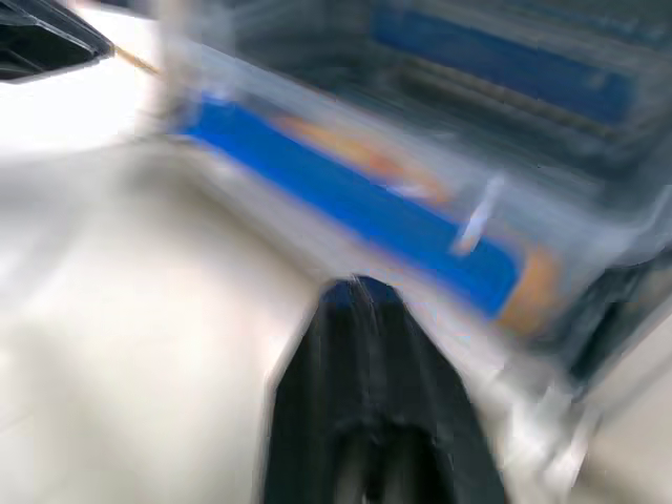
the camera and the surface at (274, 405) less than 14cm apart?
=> Yes
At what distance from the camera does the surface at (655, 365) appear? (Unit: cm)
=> 11.5
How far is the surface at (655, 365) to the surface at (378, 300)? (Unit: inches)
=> 3.7
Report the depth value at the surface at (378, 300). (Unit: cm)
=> 7.8
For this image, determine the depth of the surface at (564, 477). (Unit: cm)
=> 12.7
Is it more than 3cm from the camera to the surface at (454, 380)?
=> Yes
